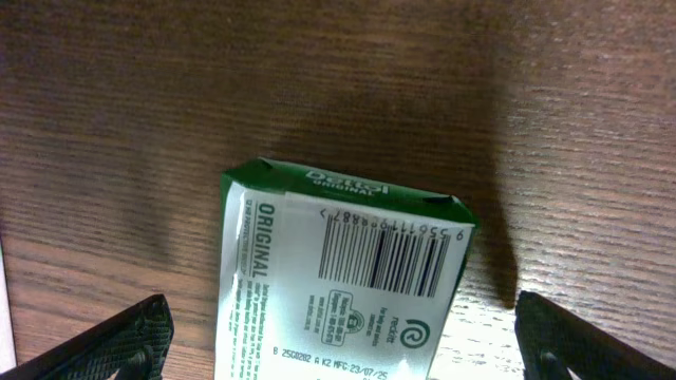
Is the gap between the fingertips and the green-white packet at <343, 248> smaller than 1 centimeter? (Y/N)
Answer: N
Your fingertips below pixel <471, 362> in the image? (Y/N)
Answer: N
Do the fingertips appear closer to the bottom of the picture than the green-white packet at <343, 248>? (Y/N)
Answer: Y
